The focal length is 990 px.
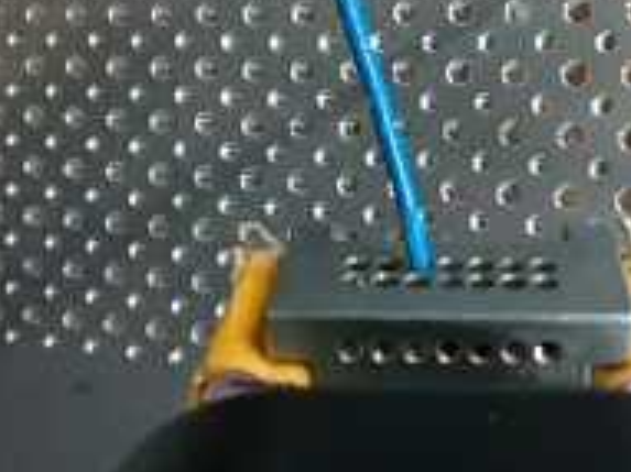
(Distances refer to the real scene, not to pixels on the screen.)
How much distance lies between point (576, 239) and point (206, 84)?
0.27 m

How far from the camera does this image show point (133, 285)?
1.310 feet

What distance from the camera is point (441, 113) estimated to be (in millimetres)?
334

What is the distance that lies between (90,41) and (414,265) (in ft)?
1.00

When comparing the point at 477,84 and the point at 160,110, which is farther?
the point at 160,110

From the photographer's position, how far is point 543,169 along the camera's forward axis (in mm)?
320

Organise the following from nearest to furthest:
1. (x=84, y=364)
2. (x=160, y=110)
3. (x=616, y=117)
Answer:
(x=616, y=117) < (x=160, y=110) < (x=84, y=364)

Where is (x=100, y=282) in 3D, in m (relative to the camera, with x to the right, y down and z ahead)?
(-0.084, 0.018, 0.407)

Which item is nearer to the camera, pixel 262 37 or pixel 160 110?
pixel 262 37

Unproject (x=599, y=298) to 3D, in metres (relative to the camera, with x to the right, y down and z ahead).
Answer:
(0.033, 0.007, 0.114)

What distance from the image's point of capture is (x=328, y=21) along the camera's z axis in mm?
351

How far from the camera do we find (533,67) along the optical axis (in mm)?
318

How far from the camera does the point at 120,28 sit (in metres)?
0.39

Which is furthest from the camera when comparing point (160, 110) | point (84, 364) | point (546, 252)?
point (84, 364)

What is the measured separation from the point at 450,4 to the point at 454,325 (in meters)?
0.24

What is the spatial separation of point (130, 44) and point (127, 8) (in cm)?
1.4

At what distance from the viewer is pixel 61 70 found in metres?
0.41

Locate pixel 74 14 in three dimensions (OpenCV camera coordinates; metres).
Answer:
(-0.094, -0.087, 0.405)

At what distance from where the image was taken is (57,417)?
1.383 feet

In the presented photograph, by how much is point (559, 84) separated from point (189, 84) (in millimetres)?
142

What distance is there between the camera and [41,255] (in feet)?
1.38

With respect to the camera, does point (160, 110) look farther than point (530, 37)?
Yes
